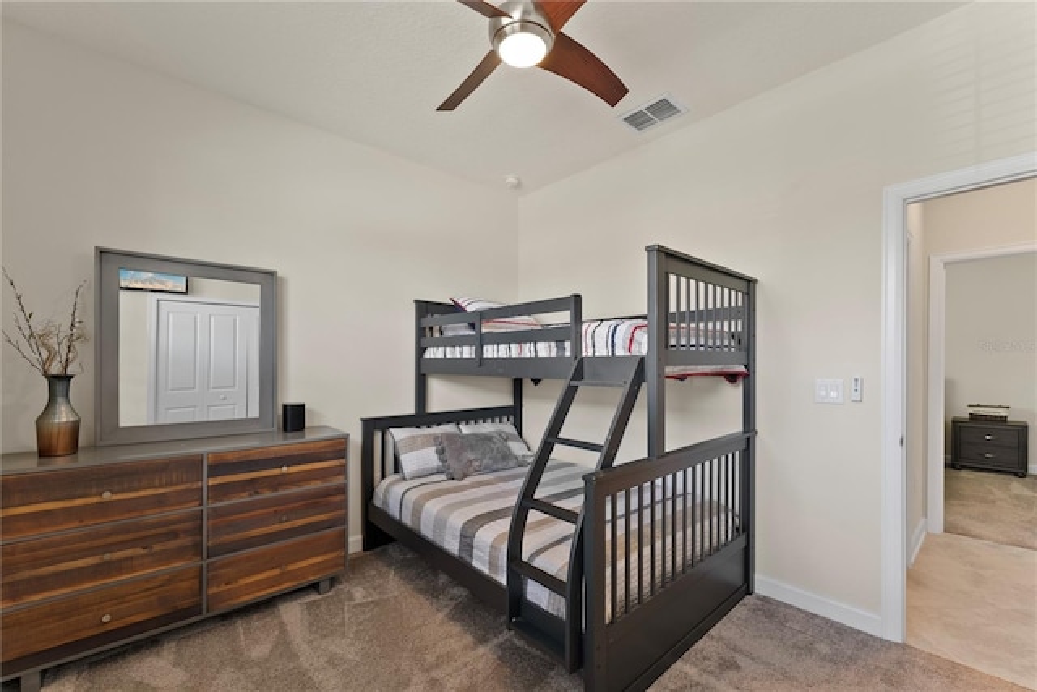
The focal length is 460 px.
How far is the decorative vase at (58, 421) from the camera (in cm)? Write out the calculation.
Edges: (55, 374), (60, 457)
Actual size ≈ 36.3 cm
Apparent size = √((60 - 55)² + (457 - 374)²) = 83 px
Depth = focal length · actual size / apparent size = 460 · 36.3 / 83 = 201.2 cm
